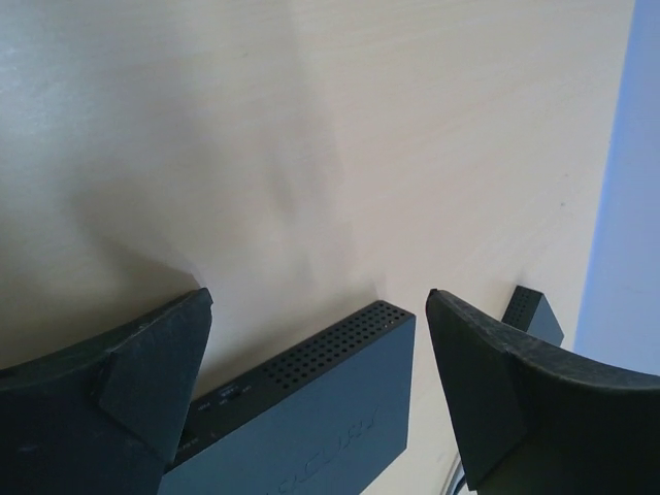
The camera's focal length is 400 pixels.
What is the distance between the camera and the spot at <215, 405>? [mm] 151
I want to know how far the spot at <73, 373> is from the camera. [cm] 7.3
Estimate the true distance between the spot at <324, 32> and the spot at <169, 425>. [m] 0.144
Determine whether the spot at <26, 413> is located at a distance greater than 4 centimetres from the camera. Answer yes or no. Yes.
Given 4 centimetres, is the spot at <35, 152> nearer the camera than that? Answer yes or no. No.
